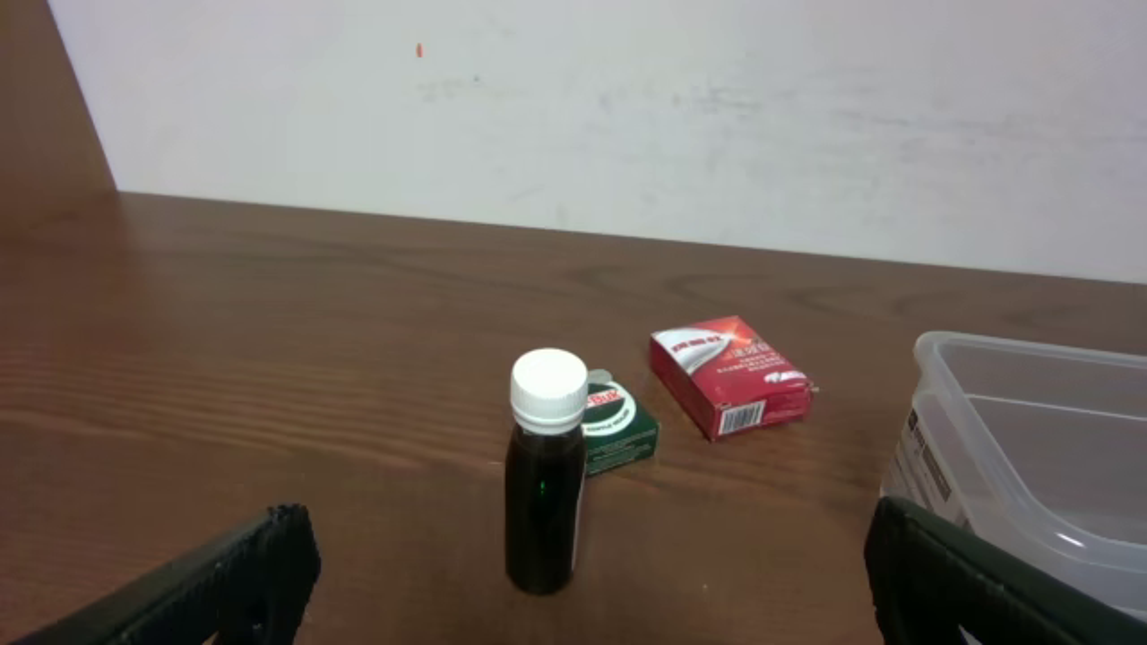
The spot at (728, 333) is 1.4 inches above the table.
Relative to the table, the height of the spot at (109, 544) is 0.0 inches.
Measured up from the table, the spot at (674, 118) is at 4.9 inches.
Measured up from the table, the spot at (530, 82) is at 5.8 inches.
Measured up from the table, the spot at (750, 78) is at 6.5 inches.
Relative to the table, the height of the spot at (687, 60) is 6.9 inches.
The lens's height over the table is 9.6 inches.
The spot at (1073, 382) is 3.2 inches above the table.
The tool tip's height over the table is 6.5 inches.
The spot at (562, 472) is 3.0 inches above the table.
